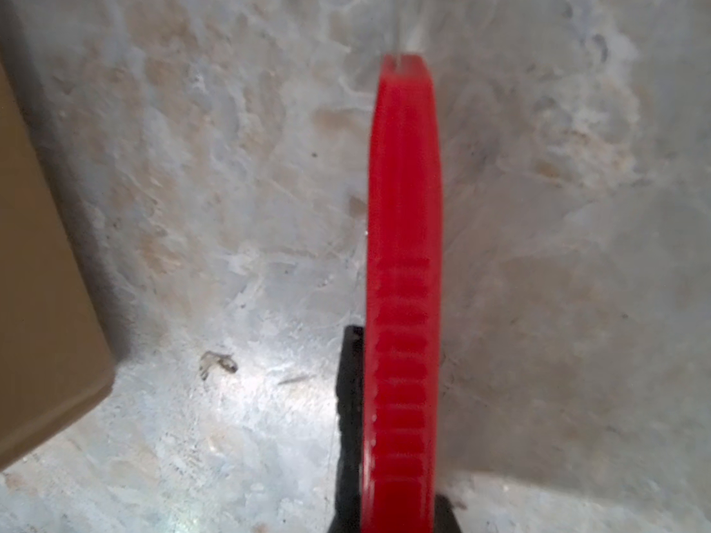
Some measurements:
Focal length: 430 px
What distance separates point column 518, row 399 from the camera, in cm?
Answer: 9.5 cm
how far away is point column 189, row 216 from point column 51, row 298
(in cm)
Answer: 3.8 cm
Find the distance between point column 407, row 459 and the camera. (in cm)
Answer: 6.8 cm
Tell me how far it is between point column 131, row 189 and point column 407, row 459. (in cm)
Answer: 9.0 cm
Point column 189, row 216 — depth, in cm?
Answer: 10.9 cm
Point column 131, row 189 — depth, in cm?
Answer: 11.2 cm
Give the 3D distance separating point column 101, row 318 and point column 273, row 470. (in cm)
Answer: 6.2 cm
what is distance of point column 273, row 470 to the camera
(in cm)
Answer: 12.0 cm
